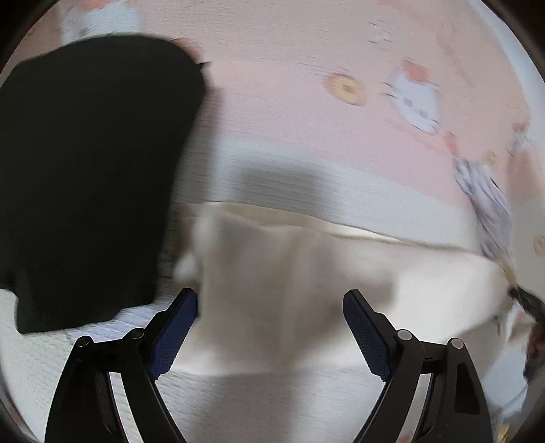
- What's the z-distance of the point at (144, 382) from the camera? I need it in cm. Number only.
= 4.1
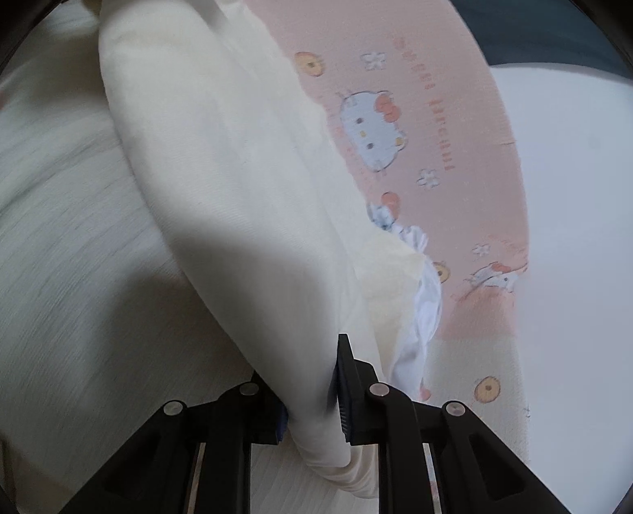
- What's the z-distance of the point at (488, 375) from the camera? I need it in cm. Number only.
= 38.6
